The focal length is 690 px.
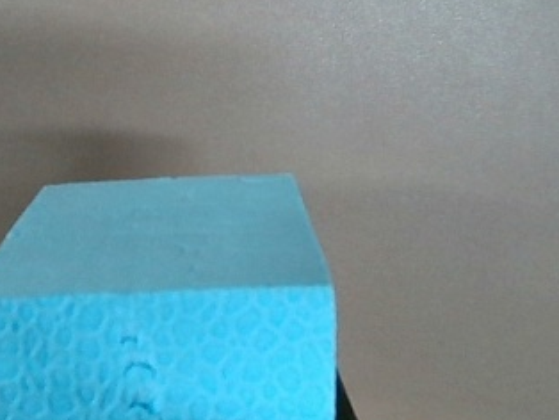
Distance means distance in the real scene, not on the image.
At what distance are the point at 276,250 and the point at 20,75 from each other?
6.28 inches

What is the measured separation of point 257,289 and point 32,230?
0.165 ft

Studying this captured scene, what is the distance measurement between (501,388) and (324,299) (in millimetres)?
208

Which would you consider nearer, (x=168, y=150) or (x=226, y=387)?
(x=226, y=387)

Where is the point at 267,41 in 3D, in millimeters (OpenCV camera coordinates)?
(-4, -61, 245)

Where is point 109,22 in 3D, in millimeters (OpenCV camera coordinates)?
(-61, -67, 237)

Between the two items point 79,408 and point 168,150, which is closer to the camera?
point 79,408

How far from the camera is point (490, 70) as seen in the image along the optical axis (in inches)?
10.08

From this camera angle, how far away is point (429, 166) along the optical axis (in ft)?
0.87

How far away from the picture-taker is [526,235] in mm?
275

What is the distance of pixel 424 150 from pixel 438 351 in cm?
8.2

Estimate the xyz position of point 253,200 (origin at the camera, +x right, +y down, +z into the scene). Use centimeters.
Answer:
(-0.6, -0.2, 14.7)

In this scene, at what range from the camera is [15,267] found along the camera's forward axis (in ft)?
0.38

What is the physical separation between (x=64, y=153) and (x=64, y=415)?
154mm

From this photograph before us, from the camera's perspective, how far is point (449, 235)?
0.27 m

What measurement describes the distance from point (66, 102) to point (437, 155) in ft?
0.46

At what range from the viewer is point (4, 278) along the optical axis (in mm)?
111

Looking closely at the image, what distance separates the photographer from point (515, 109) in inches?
10.28

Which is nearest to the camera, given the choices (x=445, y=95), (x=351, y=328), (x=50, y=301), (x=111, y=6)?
(x=50, y=301)

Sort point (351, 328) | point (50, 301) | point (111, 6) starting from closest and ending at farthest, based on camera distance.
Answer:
1. point (50, 301)
2. point (111, 6)
3. point (351, 328)

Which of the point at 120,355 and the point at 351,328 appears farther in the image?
the point at 351,328

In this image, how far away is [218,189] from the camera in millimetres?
153

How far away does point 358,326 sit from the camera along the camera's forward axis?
0.915 feet
